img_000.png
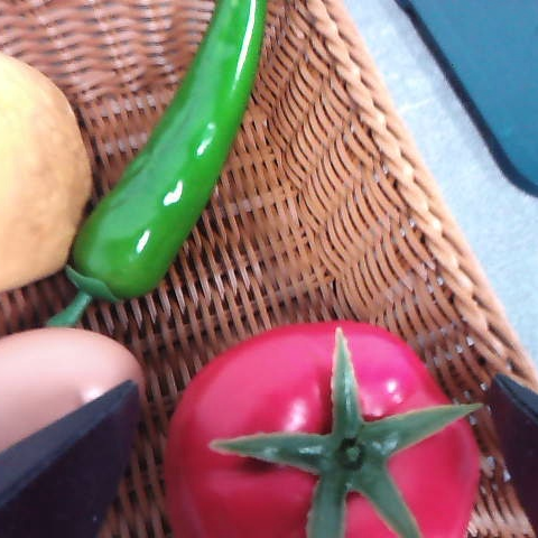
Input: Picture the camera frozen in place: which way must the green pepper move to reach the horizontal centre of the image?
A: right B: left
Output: A
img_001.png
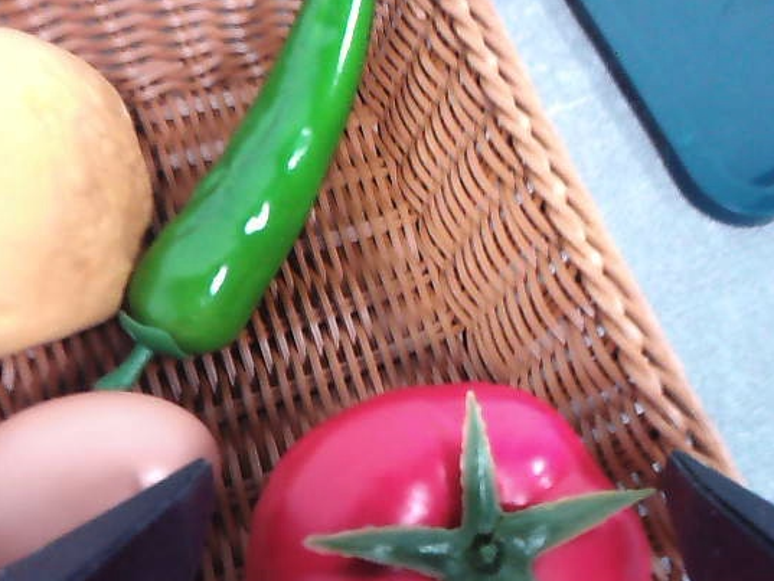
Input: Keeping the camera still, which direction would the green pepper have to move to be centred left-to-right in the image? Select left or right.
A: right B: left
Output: A
